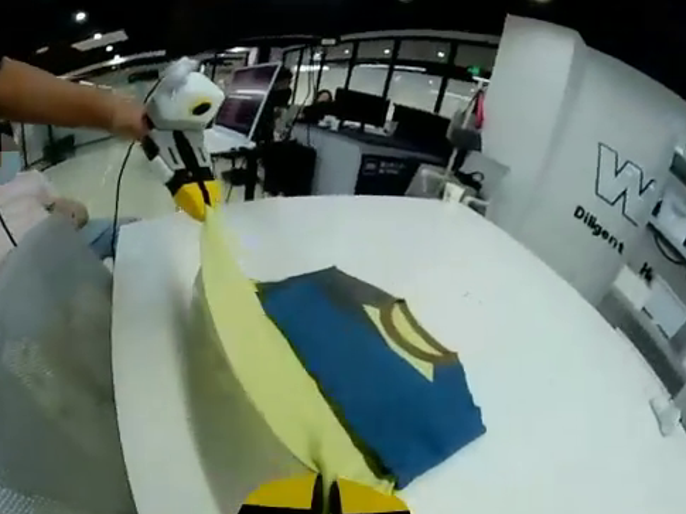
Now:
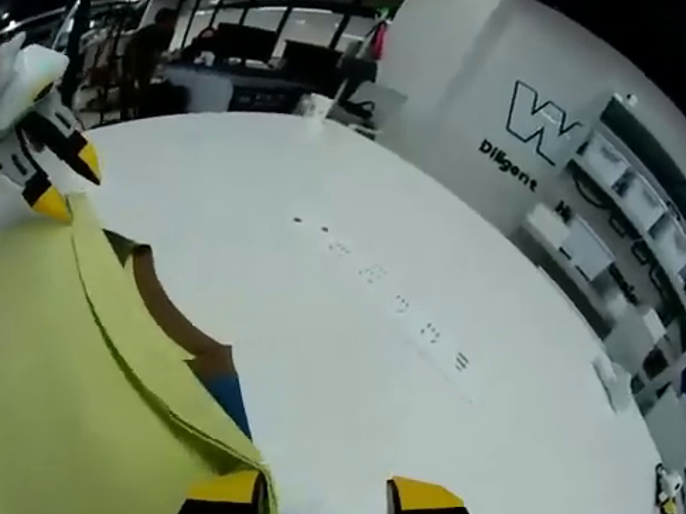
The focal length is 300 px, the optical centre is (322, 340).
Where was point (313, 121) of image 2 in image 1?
[449, 207]
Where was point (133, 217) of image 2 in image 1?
[383, 281]
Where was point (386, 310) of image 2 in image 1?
[515, 348]
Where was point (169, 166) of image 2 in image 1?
[383, 247]
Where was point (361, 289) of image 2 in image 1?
[503, 336]
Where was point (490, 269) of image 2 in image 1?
[573, 329]
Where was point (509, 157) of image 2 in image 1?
[600, 222]
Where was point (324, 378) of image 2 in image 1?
[492, 373]
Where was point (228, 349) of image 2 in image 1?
[456, 354]
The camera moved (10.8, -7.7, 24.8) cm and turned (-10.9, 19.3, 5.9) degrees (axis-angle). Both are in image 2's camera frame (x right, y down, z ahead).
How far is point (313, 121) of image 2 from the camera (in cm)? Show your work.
Match in image 1: (449, 207)
Lens distortion: too large to triangulate
Depth ≈ 68.3 cm
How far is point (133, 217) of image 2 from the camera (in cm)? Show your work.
Match in image 1: (383, 281)
Lens distortion: too large to triangulate
Depth ≈ 23.3 cm
